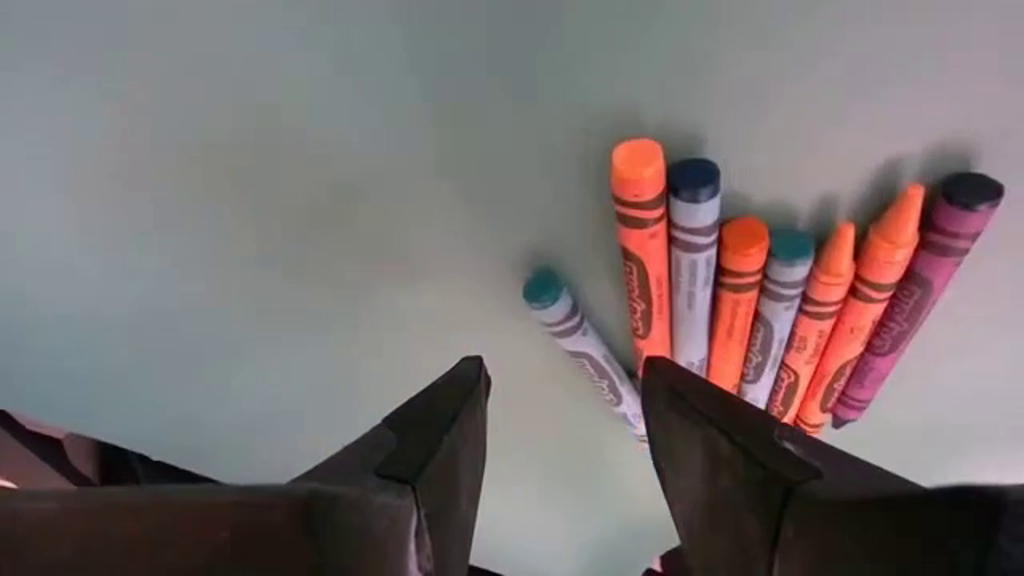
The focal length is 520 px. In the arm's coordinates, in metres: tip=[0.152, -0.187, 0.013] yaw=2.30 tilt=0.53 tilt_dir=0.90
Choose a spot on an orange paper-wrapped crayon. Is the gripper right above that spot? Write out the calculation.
Orange paper-wrapped crayon: pixel (648, 303)
Spot straight below the gripper: (551, 306)
Offset right in the picture ≈ 0.024 m
Offset up in the picture ≈ -0.001 m
Picture right, in the arm's axes = (cos(yaw), sin(yaw)) = (cos(2.30), sin(2.30)) = (-0.666, 0.746)
Picture up, in the arm's axes = (-sin(yaw), cos(yaw)) = (-0.746, -0.666)
Move = offset right * picture right + offset up * picture up = 0.024 * (-0.666, 0.746) + (-0.001) * (-0.746, -0.666) = (-0.015, 0.019) m
Target = tip + move = (0.152, -0.187) + (-0.015, 0.019) = (0.137, -0.168) m
Length of the move = sqrt((-0.015)^2 + 0.019^2) = 0.024 m
Lined up (within 0.02 m)? 0.024 >= 0.02, so no
